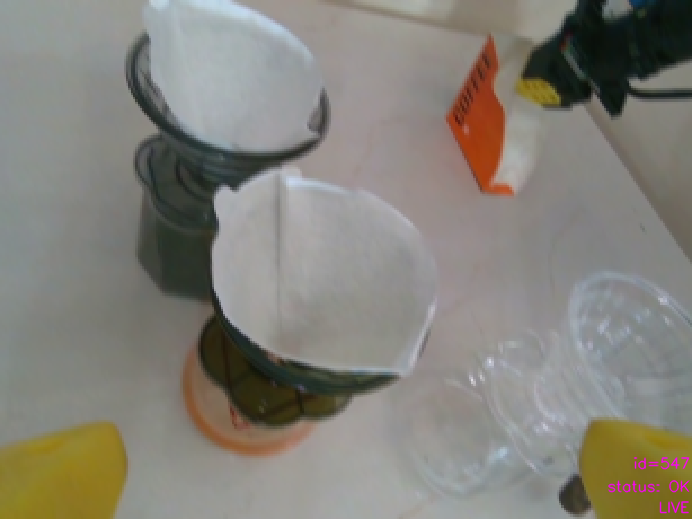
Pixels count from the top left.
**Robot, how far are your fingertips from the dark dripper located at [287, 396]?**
around 159 mm

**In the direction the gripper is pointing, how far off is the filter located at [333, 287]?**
around 147 mm

